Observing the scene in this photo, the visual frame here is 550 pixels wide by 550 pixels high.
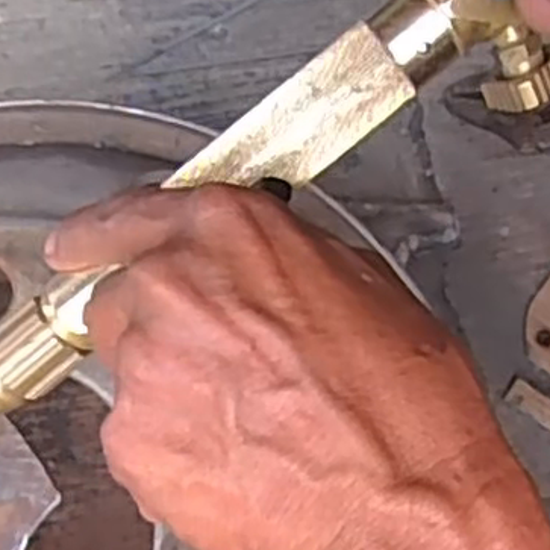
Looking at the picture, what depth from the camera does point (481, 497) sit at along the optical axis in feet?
0.659

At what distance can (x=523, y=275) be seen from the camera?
25.47 inches

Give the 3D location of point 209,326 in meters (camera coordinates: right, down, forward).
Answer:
(-0.014, 0.012, 0.215)

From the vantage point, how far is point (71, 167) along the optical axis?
46.9 cm

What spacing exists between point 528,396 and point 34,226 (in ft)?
1.105

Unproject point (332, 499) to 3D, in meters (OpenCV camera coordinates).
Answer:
(0.012, 0.049, 0.203)

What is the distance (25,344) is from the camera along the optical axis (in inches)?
11.80

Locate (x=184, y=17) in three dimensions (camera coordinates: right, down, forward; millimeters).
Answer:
(-66, -190, 726)

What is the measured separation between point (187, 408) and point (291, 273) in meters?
0.039

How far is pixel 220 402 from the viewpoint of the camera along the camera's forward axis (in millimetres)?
211

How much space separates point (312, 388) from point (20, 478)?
0.722ft

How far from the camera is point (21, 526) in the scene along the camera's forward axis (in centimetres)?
38.2

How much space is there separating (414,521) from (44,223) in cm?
28.8

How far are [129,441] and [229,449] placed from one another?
0.024 m

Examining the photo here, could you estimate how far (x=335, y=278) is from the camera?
0.736 ft

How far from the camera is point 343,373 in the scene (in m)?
0.211

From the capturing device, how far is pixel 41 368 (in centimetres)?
30.1
